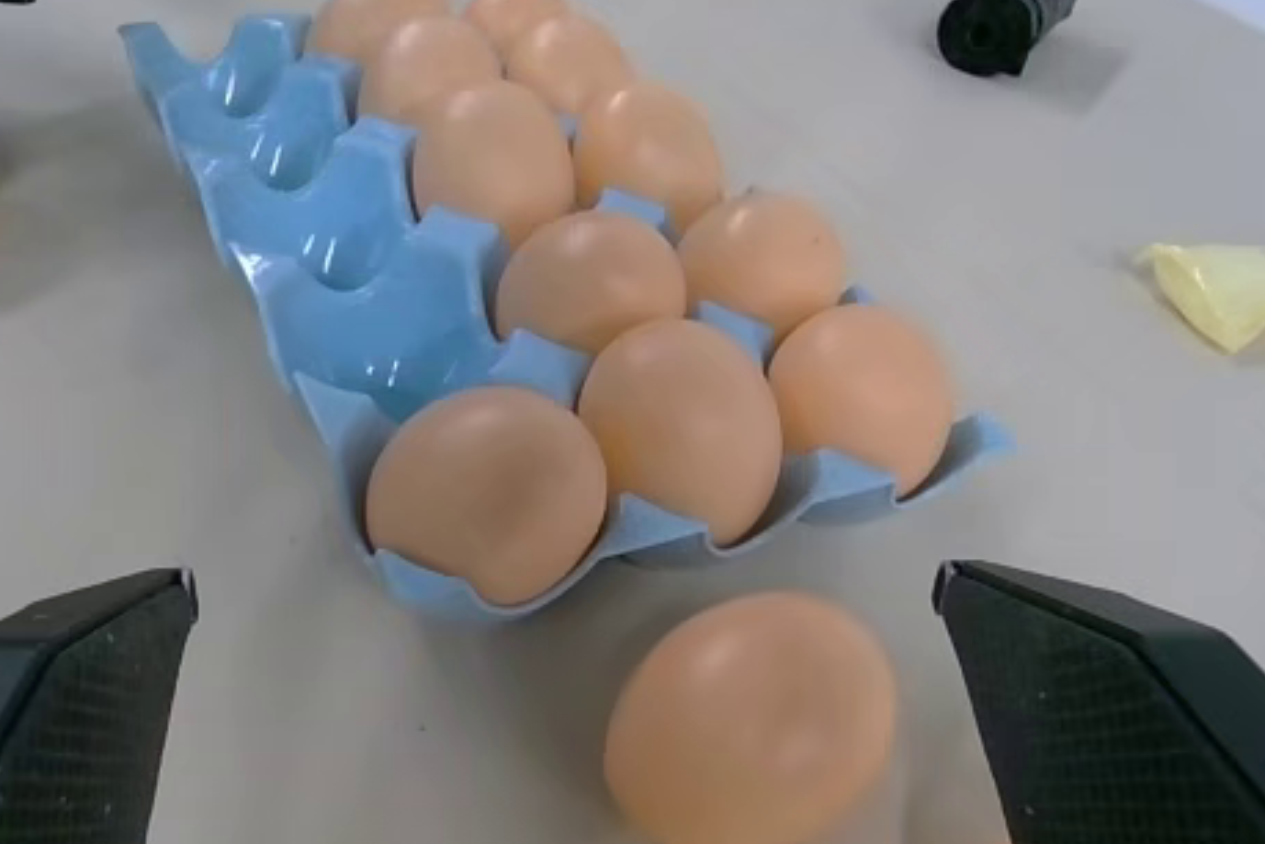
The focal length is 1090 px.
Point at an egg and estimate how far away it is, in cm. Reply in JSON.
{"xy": [748, 732], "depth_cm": 16.0}
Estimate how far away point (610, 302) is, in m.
0.221
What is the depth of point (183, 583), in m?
0.105
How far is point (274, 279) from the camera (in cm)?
22.9
